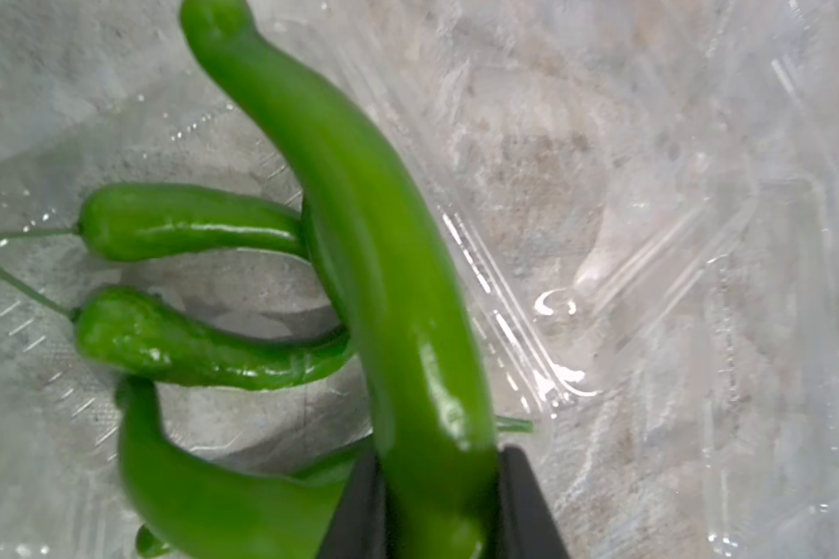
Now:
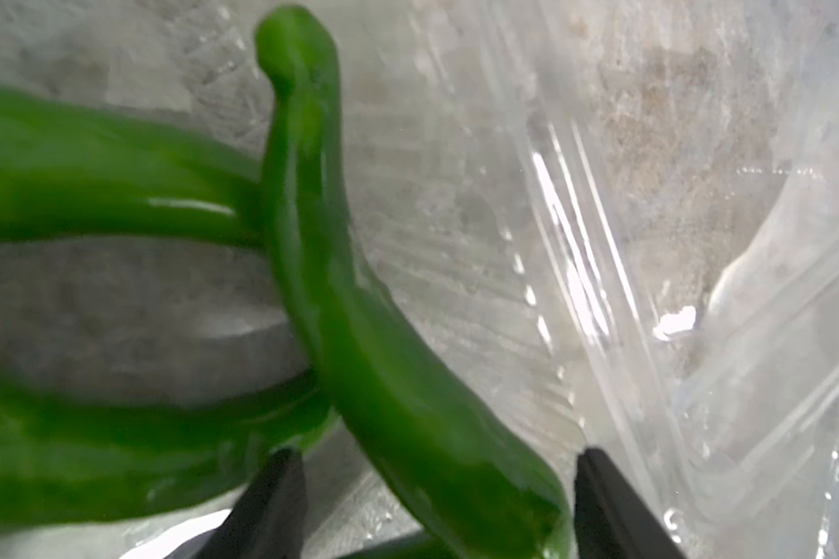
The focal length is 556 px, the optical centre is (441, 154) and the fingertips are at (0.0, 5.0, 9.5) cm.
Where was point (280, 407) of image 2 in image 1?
[323, 344]
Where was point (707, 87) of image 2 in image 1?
[589, 151]
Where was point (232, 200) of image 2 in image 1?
[290, 236]
